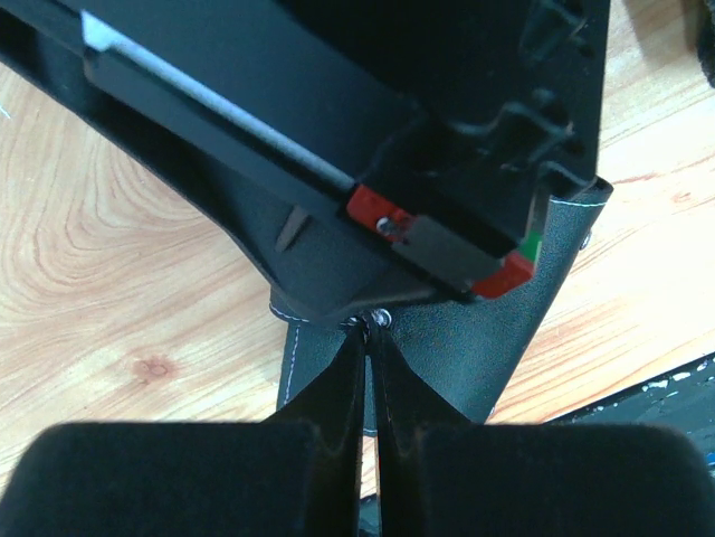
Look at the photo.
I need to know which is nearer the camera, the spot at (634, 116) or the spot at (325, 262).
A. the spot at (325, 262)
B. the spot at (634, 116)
A.
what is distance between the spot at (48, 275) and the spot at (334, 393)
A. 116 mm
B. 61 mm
A.
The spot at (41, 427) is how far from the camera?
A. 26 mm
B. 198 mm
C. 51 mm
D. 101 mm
B.
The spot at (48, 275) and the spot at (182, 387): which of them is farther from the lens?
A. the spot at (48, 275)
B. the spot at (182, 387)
B.
